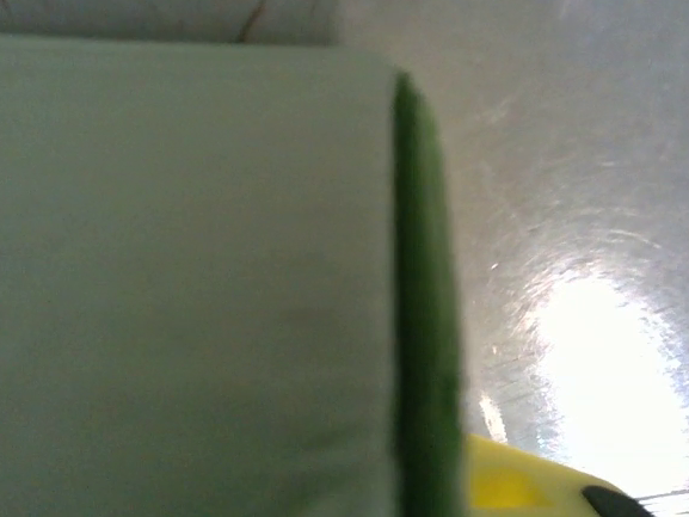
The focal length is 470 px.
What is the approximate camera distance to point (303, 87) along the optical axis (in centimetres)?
6.1

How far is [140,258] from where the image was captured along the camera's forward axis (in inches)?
2.17

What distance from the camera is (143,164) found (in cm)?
5.7

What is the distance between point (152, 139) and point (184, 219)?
0.011 meters

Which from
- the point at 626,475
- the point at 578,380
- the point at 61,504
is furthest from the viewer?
the point at 626,475

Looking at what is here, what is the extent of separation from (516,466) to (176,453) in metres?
0.050

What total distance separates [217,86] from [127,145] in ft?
0.044

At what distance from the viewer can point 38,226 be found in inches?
2.19

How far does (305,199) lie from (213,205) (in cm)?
1.1

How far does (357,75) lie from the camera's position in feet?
0.203

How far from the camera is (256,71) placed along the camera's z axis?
0.060 metres

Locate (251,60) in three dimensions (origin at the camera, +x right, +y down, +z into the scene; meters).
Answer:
(-0.012, -0.026, 0.060)

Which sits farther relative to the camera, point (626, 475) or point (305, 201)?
point (626, 475)

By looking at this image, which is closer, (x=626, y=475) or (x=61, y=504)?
(x=61, y=504)

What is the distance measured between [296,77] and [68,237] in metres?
0.034

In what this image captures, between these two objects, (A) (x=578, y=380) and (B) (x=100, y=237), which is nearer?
(B) (x=100, y=237)

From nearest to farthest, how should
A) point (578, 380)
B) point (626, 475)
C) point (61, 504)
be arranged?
point (61, 504) < point (578, 380) < point (626, 475)

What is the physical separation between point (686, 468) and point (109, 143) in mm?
242

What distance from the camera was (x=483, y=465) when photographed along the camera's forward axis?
71 mm

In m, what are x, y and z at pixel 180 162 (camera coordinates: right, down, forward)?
(-0.020, -0.012, 0.057)

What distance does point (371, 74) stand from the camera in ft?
0.203

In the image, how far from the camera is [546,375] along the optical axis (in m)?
0.116

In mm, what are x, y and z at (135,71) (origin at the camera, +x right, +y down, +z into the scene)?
(-26, -24, 59)
